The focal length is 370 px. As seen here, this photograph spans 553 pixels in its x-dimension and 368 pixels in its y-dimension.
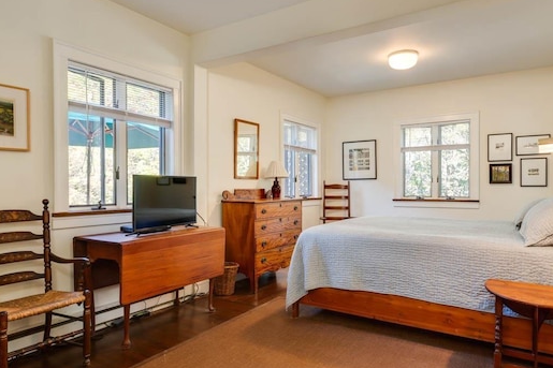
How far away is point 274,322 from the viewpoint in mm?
2988

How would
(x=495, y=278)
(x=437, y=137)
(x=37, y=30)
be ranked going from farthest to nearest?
(x=437, y=137), (x=37, y=30), (x=495, y=278)

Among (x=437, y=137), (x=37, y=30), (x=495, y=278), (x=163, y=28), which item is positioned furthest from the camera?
(x=437, y=137)

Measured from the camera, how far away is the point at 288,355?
93.8 inches

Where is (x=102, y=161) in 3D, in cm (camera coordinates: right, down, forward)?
(-146, -19, 313)

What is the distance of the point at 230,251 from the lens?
13.2 ft

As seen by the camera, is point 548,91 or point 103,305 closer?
point 103,305

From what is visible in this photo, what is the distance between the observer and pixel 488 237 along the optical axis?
8.14 feet

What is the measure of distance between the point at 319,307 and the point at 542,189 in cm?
353

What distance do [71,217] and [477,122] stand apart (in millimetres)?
4941

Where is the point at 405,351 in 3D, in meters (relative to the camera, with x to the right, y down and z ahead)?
(0.87, 1.13, 2.40)

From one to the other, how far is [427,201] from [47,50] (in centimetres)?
480

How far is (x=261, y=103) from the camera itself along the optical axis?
188 inches

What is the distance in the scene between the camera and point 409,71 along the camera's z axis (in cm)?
475

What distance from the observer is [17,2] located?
8.43 feet

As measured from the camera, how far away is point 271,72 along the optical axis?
4.90 meters

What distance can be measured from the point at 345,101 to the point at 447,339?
4303mm

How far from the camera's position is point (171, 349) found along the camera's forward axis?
99.4 inches

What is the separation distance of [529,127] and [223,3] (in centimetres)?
407

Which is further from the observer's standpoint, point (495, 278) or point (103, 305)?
point (103, 305)

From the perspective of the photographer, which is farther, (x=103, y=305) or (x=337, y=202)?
(x=337, y=202)

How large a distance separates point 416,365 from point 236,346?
1.20 meters

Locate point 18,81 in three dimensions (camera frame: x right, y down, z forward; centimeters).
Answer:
(-175, -70, 258)
